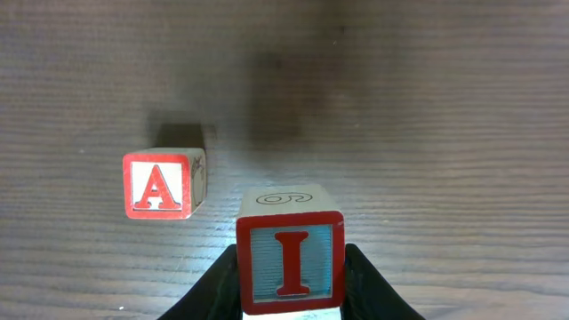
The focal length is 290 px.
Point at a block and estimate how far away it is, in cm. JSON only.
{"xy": [289, 229], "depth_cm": 7.7}
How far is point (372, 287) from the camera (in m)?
0.068
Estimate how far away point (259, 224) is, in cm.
7.7
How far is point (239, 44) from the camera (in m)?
0.150
